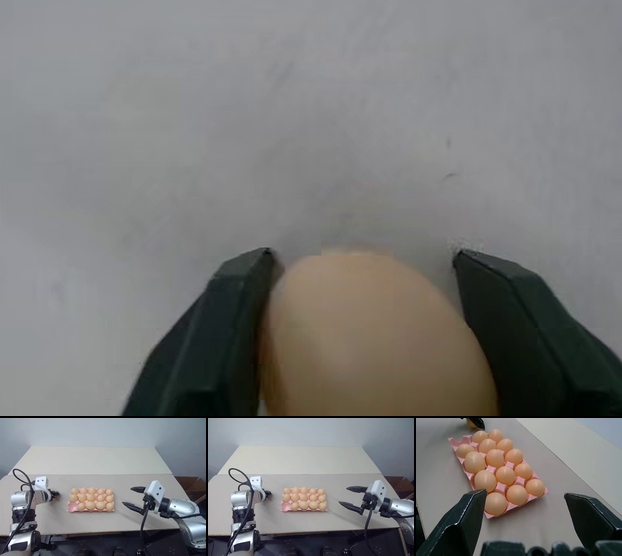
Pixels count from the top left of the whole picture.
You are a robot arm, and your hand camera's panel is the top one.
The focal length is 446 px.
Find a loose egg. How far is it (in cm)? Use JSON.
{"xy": [372, 366], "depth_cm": 6.7}
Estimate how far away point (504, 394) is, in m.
0.074
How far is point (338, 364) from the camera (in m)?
0.068
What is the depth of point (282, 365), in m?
0.075
